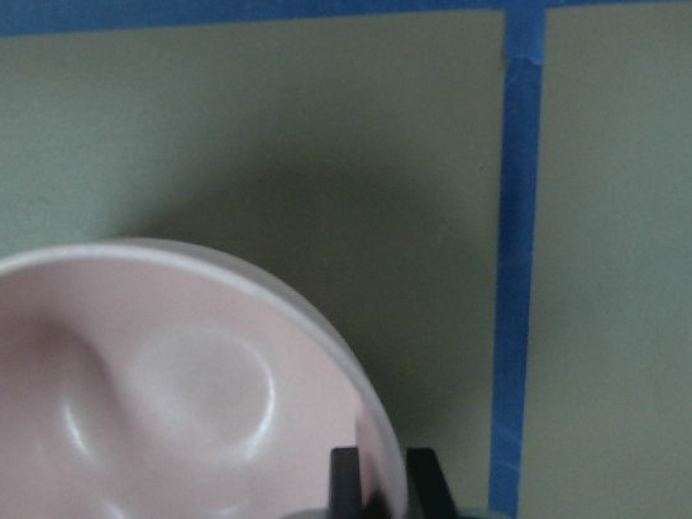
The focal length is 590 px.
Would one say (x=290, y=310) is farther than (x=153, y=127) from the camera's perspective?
No

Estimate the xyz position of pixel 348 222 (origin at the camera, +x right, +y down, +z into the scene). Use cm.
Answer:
(0.1, -1.1, 16.8)

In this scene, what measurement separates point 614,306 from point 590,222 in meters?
0.028

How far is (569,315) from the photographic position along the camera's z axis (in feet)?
0.576

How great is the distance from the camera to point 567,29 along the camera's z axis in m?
0.154

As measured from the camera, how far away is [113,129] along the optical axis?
0.529 ft

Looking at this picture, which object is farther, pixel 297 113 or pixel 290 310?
pixel 297 113

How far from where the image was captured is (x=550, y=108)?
0.524 feet

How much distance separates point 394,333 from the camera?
0.177 metres

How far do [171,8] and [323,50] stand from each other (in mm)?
41

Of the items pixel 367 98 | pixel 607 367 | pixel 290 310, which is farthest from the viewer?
pixel 607 367

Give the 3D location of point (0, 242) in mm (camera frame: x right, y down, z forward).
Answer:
(-101, -5, 170)

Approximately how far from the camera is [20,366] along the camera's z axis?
160 mm

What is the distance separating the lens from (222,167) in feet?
0.538

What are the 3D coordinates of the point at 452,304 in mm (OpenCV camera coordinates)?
(32, 13, 175)

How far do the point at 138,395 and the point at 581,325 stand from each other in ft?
0.445

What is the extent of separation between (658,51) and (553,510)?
0.144 meters

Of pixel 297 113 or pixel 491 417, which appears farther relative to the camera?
pixel 491 417

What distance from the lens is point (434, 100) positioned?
0.522 feet

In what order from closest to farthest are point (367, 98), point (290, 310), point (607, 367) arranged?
1. point (290, 310)
2. point (367, 98)
3. point (607, 367)

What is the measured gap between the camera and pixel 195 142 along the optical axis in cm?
16.2

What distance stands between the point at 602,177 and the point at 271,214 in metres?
0.093

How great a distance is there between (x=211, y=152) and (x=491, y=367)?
0.105 meters
